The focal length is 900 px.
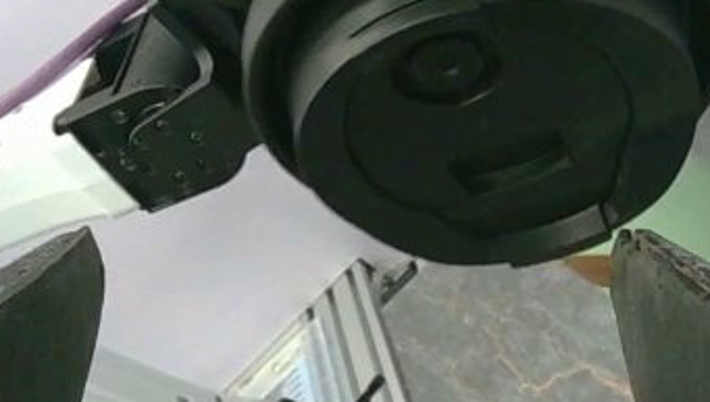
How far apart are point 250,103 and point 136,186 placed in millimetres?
226

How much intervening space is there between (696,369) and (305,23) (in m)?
0.083

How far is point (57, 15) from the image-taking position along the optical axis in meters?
0.736

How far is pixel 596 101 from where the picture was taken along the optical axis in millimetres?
154

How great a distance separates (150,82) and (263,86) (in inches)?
7.71

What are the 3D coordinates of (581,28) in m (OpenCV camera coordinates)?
(0.036, -0.027, 0.141)

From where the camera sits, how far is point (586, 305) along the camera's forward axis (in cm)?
66.0

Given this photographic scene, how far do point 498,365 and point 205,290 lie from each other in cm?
34.0

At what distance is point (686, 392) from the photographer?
0.382 feet

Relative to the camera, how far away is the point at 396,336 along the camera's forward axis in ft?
2.655

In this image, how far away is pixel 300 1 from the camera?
0.494ft

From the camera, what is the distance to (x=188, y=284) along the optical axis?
2.968 feet

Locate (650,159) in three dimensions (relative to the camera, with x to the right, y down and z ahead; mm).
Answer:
(55, -8, 166)

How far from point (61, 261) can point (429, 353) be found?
65.4 cm

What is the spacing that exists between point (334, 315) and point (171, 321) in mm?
166

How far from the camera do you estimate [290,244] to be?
90.6cm

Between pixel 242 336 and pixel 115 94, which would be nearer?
pixel 115 94

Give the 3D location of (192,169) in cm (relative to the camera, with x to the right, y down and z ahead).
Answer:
(-6.6, -1.3, 36.9)

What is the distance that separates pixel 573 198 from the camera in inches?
6.89
